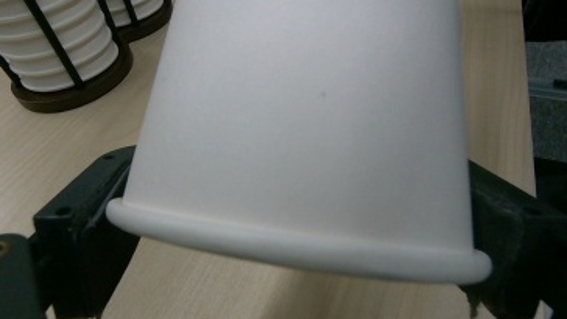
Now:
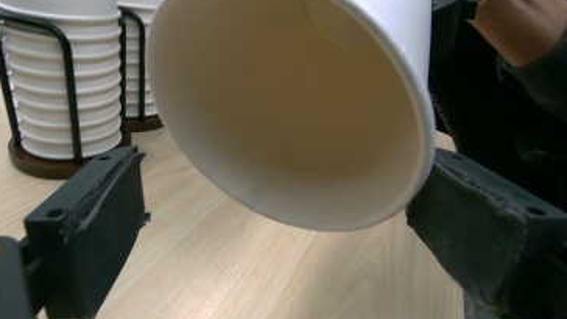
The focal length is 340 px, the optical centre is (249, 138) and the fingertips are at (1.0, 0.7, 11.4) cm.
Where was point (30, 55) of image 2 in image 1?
out of view
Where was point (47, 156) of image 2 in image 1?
[48, 89]
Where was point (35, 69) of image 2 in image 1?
out of view
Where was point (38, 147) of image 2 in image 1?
[35, 82]
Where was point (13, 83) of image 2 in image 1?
out of view
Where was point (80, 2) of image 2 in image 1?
out of view
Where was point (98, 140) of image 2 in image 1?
[93, 59]
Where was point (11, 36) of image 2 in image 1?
out of view
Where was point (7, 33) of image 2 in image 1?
out of view
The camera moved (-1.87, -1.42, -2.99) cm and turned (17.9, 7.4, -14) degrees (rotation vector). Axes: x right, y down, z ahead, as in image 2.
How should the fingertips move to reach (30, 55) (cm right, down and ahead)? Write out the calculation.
Same point in image 1: out of view, so can't triangulate
Estimated depth ~ 23.8 cm
Right of the camera ~ -15.5 cm
Down from the camera ~ -5.9 cm
Offset = (right, down, depth) - fingertips = (-15.5, -5.9, 23.8) - (1.0, 0.7, 11.4) = (-16.5, -6.6, 12.4) cm
If I closed now, would that point be between the fingertips? no
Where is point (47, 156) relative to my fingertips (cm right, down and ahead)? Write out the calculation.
Same point in image 1: (48, 89)
Lens distortion: small
Without the rotation = (48, 89) rotated by (-17.9, -7.4, 14) degrees = (-5, 139)
Shift in x = -5 - 47 = -52 px
Pixels from centre = -5 - 249 = -254 px
Depth = (focal length * move right - pixels from centre * move ahead) / shift = (340 * (-1.87) - (-254) * (-2.99)) / (-52) = (-635.8 - 759.46) / (-52) = -1395.26 / (-52) = 26.8 cm
Right of the camera = (x - centre x) * depth / focal length = (47 - 249) * 26.8 / 340 = -15.9 cm
Down from the camera = (y - centre y) * depth / focal length = (156 - 138) * 26.8 / 340 = 1.4 cm
Offset = (right, down, depth) - fingertips = (-15.9, 1.4, 26.8) - (1.0, 0.7, 11.4) = (-16.9, 0.7, 15.4) cm
If I closed now, would that point be between the fingertips? no
